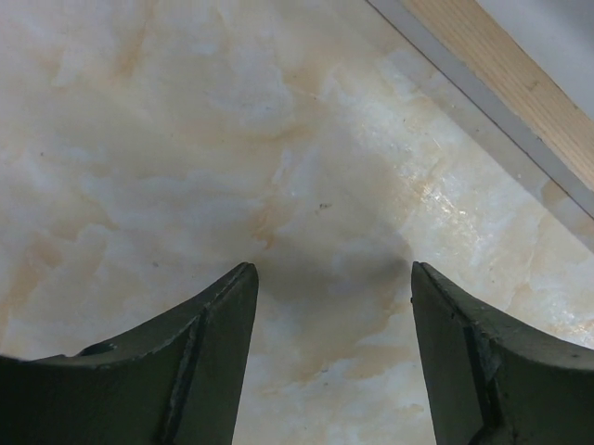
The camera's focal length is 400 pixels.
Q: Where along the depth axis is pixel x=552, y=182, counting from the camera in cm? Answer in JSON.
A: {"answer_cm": 14.0}
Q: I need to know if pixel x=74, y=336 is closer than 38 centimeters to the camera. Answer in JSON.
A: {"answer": true}
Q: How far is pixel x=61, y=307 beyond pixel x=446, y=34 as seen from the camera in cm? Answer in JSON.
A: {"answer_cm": 5.0}
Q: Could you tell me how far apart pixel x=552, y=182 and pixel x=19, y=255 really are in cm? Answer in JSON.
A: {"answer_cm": 20.0}
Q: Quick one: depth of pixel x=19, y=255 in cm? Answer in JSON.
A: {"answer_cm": 15.8}
